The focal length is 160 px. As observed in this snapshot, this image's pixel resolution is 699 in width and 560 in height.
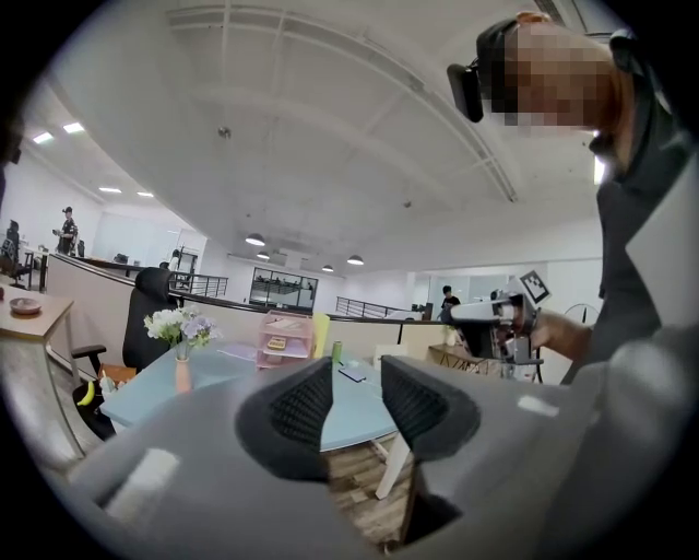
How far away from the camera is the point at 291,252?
6.498 meters

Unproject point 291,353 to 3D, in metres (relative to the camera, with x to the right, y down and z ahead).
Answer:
(-0.254, 0.323, 0.631)

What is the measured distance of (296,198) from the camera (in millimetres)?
3887

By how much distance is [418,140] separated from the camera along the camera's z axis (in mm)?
2039

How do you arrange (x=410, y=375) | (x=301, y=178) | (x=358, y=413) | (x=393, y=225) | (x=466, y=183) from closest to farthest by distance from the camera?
1. (x=410, y=375)
2. (x=358, y=413)
3. (x=466, y=183)
4. (x=301, y=178)
5. (x=393, y=225)

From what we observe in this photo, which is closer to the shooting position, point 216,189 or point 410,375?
point 410,375

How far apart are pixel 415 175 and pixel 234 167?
3772 mm

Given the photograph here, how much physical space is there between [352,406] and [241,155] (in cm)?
403.6

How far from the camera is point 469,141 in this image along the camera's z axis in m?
1.636

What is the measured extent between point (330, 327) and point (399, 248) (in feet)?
14.045

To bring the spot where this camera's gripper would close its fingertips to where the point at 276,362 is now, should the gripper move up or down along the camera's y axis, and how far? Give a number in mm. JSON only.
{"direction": "down", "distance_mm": 357}

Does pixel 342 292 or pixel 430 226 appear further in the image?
pixel 342 292

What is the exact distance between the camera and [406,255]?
470.7 cm

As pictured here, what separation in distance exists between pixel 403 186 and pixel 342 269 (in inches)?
171.38

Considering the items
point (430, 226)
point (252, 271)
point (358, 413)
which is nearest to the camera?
point (358, 413)

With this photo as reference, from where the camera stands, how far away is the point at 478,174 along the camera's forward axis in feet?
7.638

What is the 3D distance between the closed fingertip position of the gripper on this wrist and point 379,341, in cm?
146.1

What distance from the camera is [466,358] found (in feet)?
4.551

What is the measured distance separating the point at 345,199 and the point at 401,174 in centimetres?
152.2

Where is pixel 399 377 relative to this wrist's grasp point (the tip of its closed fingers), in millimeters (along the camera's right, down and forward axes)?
(23, 12, -16)

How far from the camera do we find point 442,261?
378.8 centimetres

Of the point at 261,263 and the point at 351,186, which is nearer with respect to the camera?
the point at 351,186

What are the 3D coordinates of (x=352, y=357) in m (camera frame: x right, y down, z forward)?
(0.006, 0.603, 1.164)

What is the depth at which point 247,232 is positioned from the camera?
18.284ft

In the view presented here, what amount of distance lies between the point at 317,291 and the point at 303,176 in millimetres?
4607

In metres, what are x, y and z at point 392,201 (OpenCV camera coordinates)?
(1.012, -1.856, 3.761)

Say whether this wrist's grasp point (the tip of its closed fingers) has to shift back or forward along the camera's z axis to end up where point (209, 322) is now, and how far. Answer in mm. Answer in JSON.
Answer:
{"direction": "forward", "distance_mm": 325}
